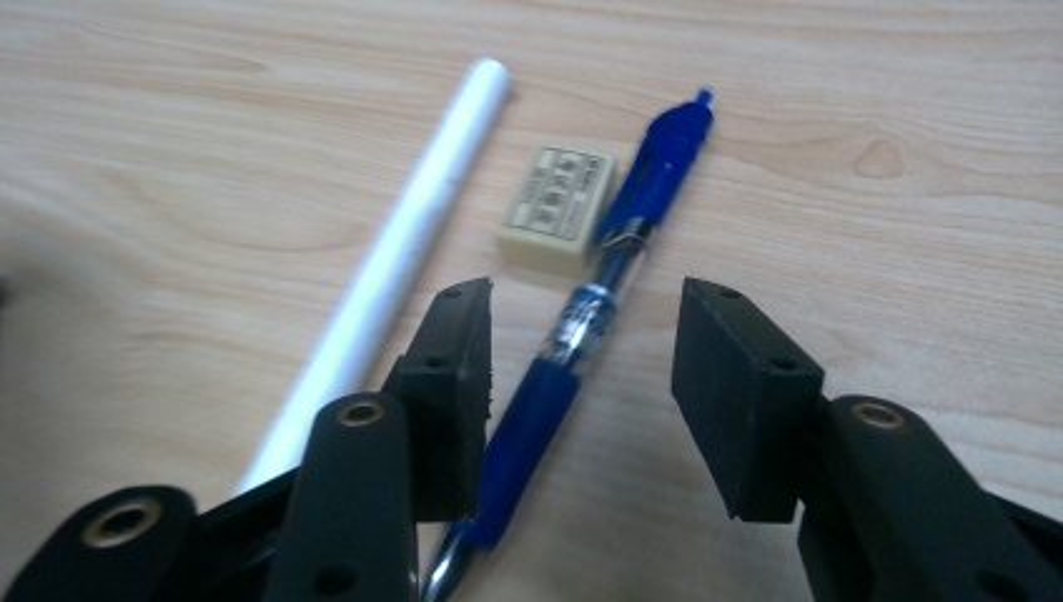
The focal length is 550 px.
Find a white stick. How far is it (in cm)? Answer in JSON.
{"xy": [402, 237], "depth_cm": 13.8}
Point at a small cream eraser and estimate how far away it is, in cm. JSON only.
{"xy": [560, 209], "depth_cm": 13.4}
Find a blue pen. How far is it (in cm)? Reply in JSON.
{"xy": [602, 289], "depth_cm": 12.7}
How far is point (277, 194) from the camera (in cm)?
16.4
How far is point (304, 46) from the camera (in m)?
0.20
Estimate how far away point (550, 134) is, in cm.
16.4
